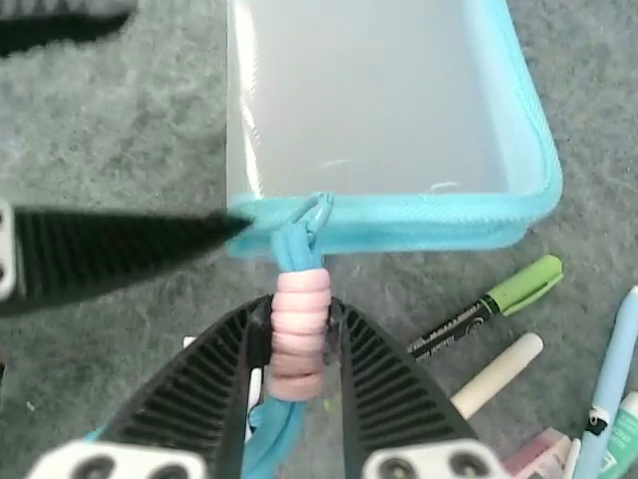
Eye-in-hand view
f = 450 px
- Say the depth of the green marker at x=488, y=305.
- 23.3 cm.
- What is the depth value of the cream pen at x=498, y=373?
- 22.7 cm.
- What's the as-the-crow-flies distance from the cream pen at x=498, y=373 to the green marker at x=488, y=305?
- 3.4 cm.
